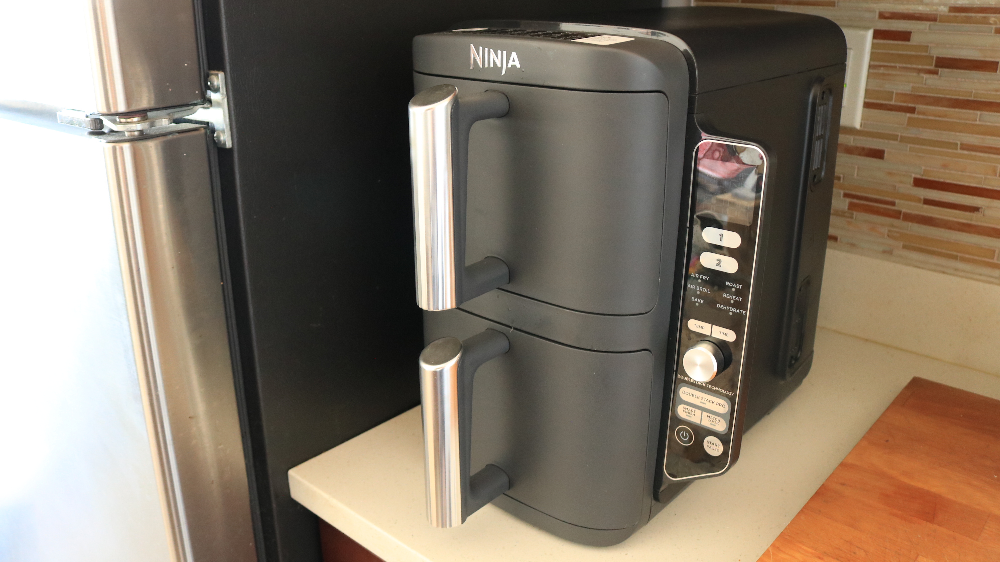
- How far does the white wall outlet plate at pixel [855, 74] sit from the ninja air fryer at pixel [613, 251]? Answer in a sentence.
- The estimated distance from the white wall outlet plate at pixel [855, 74] to the ninja air fryer at pixel [613, 251] is 530 millimeters.
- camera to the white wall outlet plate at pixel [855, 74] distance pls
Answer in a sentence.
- The estimated depth of the white wall outlet plate at pixel [855, 74] from the camera is 1121 millimeters.
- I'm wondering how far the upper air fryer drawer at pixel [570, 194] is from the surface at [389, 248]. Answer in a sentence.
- Measured in 3D, the distance from the surface at [389, 248] to the upper air fryer drawer at pixel [570, 194] is 272 millimeters.
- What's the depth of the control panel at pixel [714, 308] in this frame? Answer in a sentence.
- The control panel at pixel [714, 308] sits 760 millimeters from the camera.
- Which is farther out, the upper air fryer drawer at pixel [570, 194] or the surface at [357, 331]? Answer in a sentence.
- Of the pair the upper air fryer drawer at pixel [570, 194] and the surface at [357, 331], the one farther out is the surface at [357, 331].
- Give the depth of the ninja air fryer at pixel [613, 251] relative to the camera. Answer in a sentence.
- The distance from the camera to the ninja air fryer at pixel [613, 251] is 740 millimeters.
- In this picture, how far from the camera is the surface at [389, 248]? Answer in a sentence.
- The image puts the surface at [389, 248] at a depth of 959 millimeters.
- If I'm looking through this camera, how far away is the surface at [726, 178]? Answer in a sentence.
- Measured from the camera, the surface at [726, 178] is 728 millimeters away.
